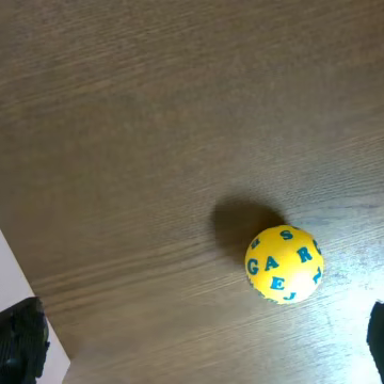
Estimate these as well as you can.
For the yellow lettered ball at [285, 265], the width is 6 cm.
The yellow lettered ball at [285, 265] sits 26 cm from the camera.
